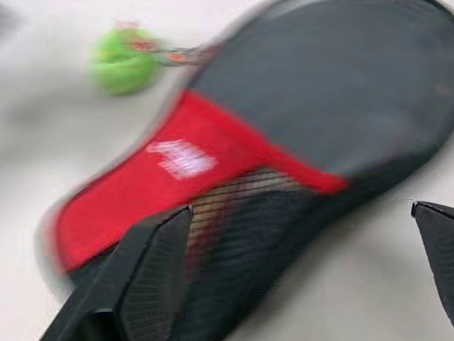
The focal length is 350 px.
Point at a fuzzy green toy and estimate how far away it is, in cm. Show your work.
Location: (124, 67)
Endpoints: (91, 70), (150, 52)
Size in the image = sqrt((150 - 91)**2 + (70 - 52)**2) = 62 px
Physical size ~ 4.7 cm
Depth = focal length * physical size / size in the image = 350 * 4.7 / 62 = 26.5 cm
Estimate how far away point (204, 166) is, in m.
0.183
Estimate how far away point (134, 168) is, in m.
0.195
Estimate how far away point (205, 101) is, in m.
0.212
